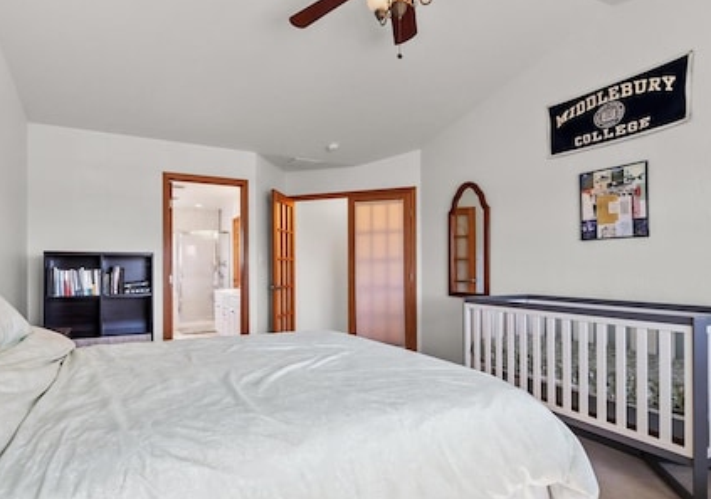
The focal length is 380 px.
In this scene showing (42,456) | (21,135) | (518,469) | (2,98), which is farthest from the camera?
(21,135)

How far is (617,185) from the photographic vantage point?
9.74 feet

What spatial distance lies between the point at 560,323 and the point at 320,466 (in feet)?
7.29

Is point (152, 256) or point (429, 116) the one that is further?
point (429, 116)

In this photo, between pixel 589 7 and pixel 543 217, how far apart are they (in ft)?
4.72

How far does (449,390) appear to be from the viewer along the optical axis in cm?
120

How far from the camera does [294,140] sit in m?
4.10

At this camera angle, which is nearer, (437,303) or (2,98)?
(2,98)

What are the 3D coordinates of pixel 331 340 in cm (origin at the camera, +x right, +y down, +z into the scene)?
(-14, 48, 193)

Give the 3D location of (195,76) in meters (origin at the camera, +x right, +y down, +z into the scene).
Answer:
(-1.27, -1.32, 2.98)

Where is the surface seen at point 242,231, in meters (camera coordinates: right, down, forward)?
(-1.28, -0.18, 4.13)

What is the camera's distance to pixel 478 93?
3.83 meters

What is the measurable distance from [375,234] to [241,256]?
1810 millimetres

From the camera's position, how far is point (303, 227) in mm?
6059

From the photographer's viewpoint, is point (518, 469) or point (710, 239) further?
point (710, 239)

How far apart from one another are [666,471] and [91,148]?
15.6ft

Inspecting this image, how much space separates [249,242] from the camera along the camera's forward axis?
13.7ft

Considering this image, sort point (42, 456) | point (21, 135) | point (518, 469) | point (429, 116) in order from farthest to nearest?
point (429, 116) > point (21, 135) > point (518, 469) > point (42, 456)

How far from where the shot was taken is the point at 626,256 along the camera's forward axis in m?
2.90

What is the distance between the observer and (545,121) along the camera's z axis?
11.4 ft

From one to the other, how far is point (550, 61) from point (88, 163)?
4041mm

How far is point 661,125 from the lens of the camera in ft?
9.14

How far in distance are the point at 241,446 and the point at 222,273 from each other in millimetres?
7035
